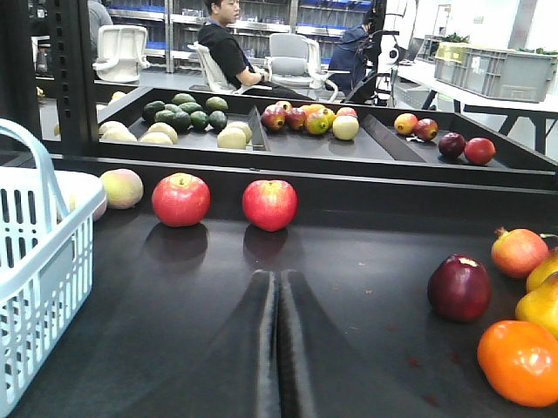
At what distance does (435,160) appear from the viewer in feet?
4.267

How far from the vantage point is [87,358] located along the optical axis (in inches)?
18.35

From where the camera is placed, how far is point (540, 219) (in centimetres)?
90.9

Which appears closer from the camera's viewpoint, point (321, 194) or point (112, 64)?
point (321, 194)

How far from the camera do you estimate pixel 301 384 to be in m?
0.068

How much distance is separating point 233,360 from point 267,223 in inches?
26.86

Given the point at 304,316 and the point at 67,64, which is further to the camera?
the point at 67,64

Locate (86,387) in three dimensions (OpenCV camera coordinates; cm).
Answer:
(-18.8, 18.9, 43.0)

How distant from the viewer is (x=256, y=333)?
8.3 cm

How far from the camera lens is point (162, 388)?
0.063 metres

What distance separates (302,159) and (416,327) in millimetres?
496

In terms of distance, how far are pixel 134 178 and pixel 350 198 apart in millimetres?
427

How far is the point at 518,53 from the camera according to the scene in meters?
1.965

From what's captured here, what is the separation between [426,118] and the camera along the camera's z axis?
165.8cm

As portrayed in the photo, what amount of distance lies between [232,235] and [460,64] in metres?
2.152

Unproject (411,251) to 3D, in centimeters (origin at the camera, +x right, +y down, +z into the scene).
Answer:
(23.7, 9.8, 76.5)

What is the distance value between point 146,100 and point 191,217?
0.898m

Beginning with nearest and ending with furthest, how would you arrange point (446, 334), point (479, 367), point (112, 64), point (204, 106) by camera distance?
point (479, 367), point (446, 334), point (204, 106), point (112, 64)

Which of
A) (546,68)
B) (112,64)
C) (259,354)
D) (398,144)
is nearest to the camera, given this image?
(259,354)

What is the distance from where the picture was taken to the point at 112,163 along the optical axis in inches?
33.33

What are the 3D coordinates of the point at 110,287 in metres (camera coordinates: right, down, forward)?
(-0.225, 0.125, 0.588)

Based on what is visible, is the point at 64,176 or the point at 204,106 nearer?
the point at 64,176

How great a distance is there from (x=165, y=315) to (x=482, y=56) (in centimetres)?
218.4
